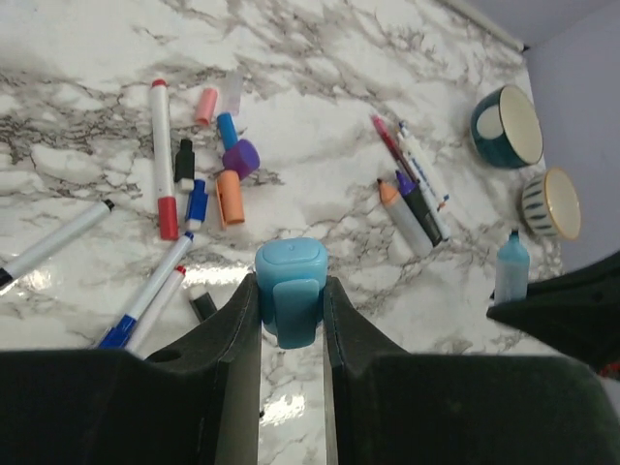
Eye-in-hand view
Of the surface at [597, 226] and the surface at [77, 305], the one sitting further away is the surface at [597, 226].
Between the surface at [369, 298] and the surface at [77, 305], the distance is 0.250 metres.
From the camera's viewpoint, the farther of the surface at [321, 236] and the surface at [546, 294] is the surface at [321, 236].
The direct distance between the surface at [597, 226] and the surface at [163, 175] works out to 0.711 metres.
